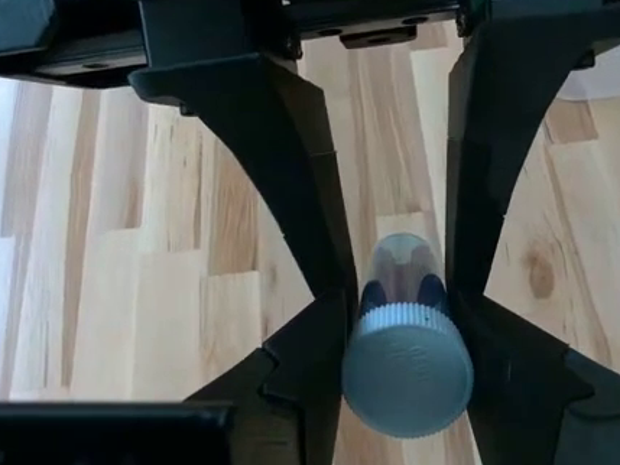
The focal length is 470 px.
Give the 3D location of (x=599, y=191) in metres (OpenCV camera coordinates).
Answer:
(0.215, -0.031, 0.324)

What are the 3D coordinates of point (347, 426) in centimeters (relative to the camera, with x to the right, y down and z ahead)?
(2.5, 12.7, 30.5)

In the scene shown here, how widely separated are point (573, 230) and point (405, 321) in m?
0.29

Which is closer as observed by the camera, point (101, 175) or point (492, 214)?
point (492, 214)

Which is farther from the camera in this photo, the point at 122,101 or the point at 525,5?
the point at 122,101

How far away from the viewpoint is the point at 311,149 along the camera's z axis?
0.335 feet

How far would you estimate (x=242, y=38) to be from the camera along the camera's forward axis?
0.300 feet

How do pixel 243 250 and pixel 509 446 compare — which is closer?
pixel 509 446

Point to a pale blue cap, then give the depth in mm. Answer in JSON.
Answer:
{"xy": [406, 360], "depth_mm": 85}

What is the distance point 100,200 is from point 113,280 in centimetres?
7.0

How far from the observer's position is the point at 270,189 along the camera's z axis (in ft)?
0.34

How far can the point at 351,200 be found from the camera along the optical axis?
35.5 cm

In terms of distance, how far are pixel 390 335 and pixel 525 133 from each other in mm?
54

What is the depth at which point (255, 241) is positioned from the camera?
14.06 inches

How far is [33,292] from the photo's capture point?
373 mm

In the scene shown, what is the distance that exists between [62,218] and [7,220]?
0.05 metres

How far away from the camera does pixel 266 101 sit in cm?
9.6

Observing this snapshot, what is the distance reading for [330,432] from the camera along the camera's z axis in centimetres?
8.3
